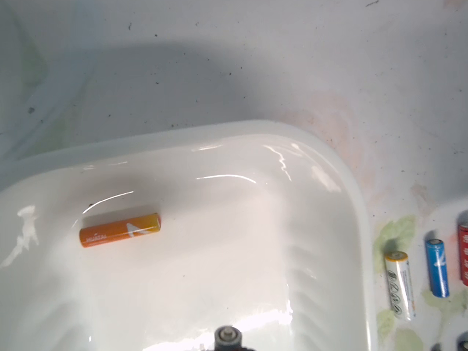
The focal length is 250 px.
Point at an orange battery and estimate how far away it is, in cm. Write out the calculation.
Pixel: (140, 226)
Endpoints: (80, 238), (160, 221)
Size in the image = sqrt((160 - 80)^2 + (238 - 221)^2) = 82 px
True size: about 4.4 cm
Depth = focal length * true size / size in the image = 250 * 4.4 / 82 = 13.4 cm
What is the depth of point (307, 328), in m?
0.173
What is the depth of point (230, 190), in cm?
15.0
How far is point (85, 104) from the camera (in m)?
0.131
